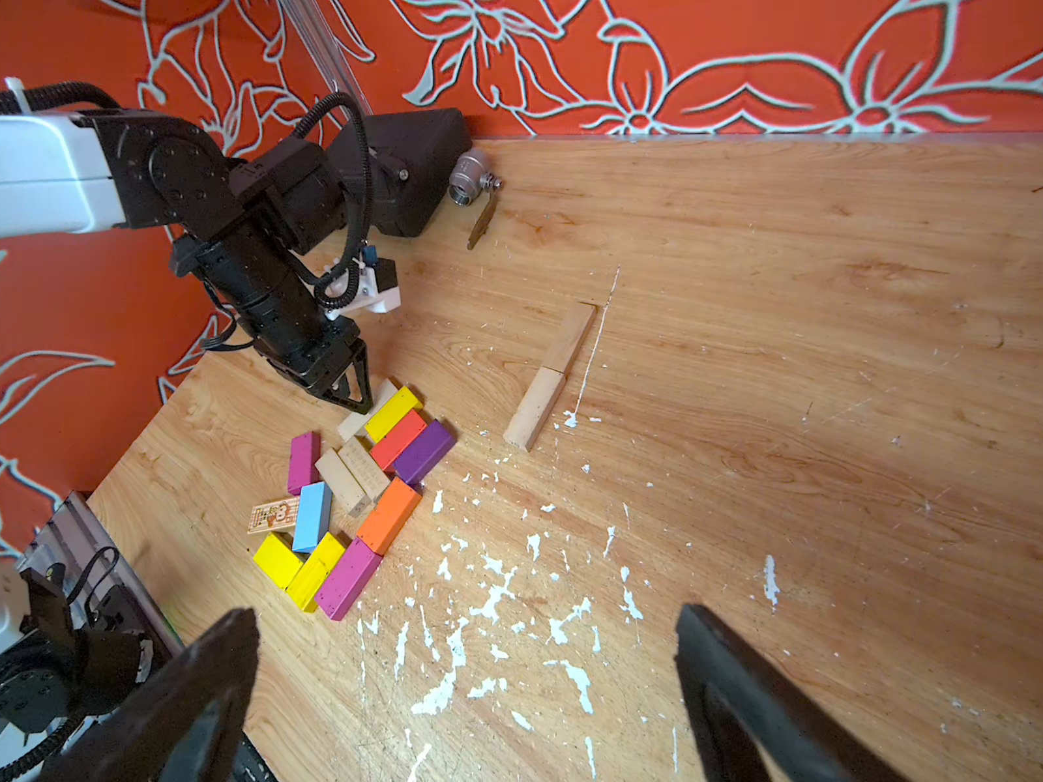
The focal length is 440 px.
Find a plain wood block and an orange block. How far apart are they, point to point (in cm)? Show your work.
Plain wood block: pixel (548, 381), depth ≈ 41.0 cm
Orange block: pixel (379, 530), depth ≈ 39.7 cm
Offset in the image plane ≈ 20.1 cm
Depth offset = 41.0 - 39.7 = 1.3 cm
Distance = √(offset in the image plane² + depth offset²) = √(20.1² + 1.3²) = 20.1 cm
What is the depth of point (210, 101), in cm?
64.0
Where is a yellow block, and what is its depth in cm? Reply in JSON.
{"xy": [318, 565], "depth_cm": 40.1}
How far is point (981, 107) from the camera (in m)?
0.39
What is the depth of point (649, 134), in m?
0.57
